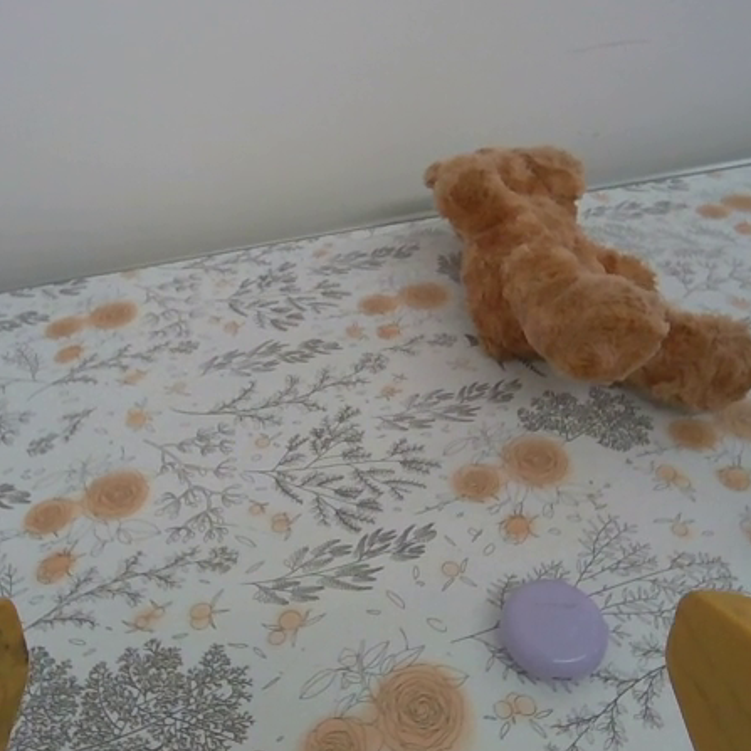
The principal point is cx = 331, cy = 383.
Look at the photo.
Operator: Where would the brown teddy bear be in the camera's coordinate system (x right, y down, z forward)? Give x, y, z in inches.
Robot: (5.3, -2.3, 15.4)
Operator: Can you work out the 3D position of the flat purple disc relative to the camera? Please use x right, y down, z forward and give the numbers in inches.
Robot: (4.1, 4.6, 12.2)
